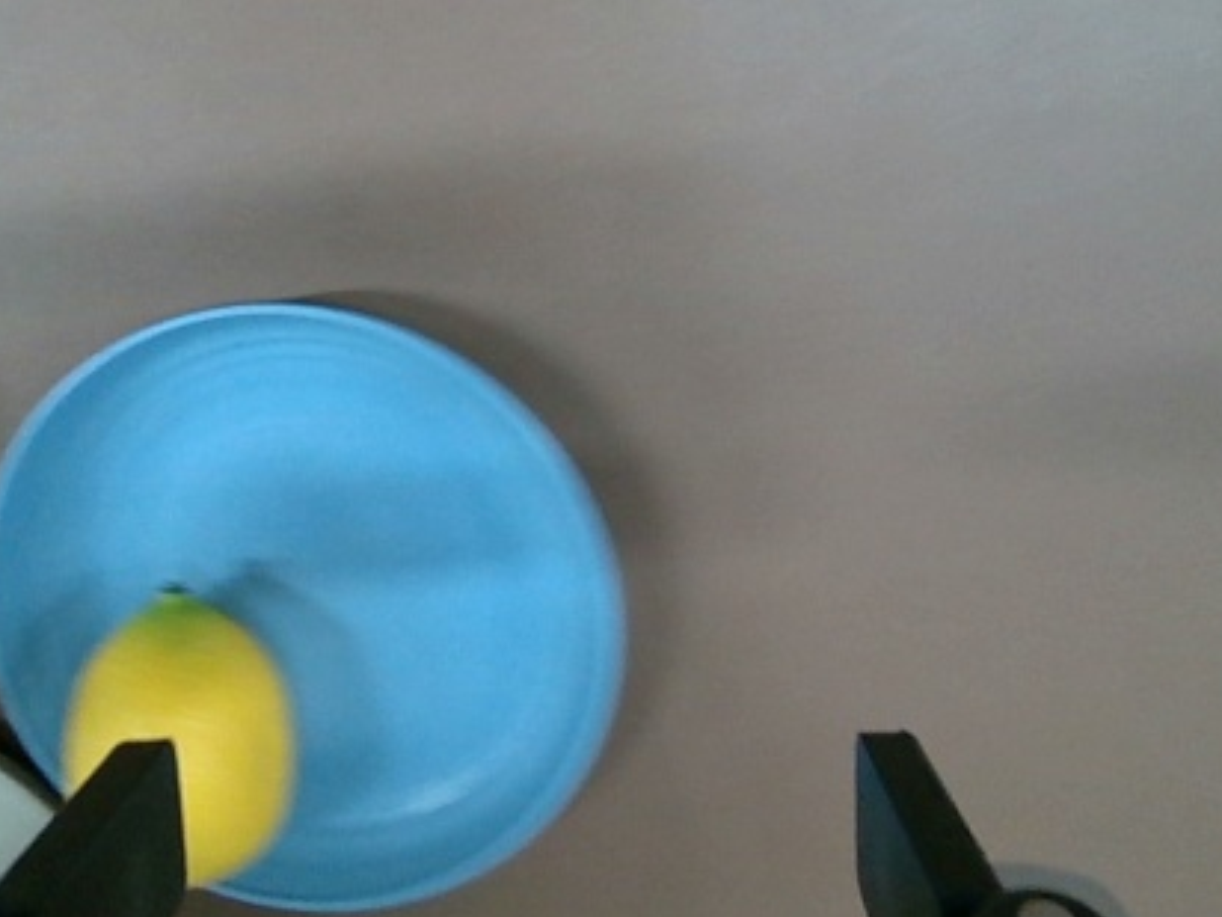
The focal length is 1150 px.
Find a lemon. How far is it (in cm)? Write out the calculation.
Position in the image: (185, 678)
Edges: (93, 659), (287, 811)
Apparent size = √((287 - 93)² + (811 - 659)²) = 246 px
True size ≈ 7.2 cm
Depth = focal length · true size / apparent size = 1150 · 7.2 / 246 = 33.7 cm
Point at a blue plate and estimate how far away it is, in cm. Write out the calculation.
Position in the image: (309, 464)
Edges: (29, 417), (580, 784)
Apparent size = √((580 - 29)² + (784 - 417)²) = 662 px
True size ≈ 19.9 cm
Depth = focal length · true size / apparent size = 1150 · 19.9 / 662 = 34.6 cm
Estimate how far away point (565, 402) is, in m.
0.35
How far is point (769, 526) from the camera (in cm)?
35.5
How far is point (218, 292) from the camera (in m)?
0.35
